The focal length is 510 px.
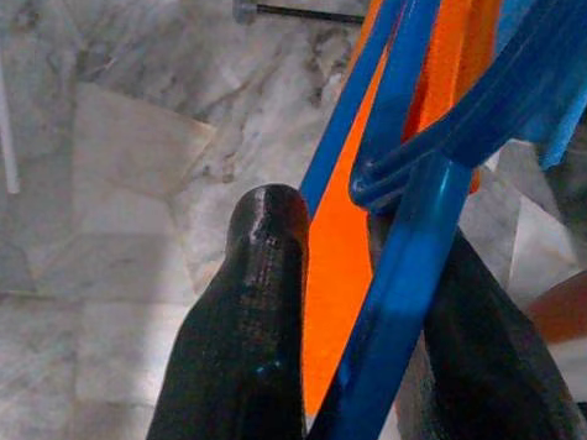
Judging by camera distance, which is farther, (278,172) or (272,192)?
(278,172)

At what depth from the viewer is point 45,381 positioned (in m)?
0.741

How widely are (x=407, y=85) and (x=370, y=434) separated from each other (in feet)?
0.253

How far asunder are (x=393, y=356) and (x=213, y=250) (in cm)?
82.4

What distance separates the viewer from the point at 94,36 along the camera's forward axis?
116.2cm

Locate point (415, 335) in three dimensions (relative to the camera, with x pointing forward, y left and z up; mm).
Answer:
(63, -15, -14)

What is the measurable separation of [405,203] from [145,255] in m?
0.835

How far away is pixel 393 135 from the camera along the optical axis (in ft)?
0.346

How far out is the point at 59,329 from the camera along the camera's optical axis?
783mm

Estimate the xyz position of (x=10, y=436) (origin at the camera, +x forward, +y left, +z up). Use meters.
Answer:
(0.700, 0.382, -0.292)

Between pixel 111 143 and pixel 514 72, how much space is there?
3.292 ft

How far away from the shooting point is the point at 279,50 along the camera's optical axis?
119.1 centimetres

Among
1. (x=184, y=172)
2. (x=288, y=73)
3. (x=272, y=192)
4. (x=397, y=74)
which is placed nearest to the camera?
(x=272, y=192)

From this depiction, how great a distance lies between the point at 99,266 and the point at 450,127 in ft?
2.796

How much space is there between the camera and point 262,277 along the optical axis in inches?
2.64

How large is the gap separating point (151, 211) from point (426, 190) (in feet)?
2.886

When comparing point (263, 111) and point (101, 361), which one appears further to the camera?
point (263, 111)

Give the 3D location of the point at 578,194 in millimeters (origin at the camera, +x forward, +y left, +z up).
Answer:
(1001, -583, 52)

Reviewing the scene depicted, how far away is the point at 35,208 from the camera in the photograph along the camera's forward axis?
2.916 ft

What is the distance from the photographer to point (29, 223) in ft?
2.867

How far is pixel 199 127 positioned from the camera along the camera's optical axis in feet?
3.353

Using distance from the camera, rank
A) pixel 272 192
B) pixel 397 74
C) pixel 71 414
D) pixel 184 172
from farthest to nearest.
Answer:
pixel 184 172, pixel 71 414, pixel 397 74, pixel 272 192

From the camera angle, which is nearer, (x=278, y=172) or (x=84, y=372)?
(x=84, y=372)
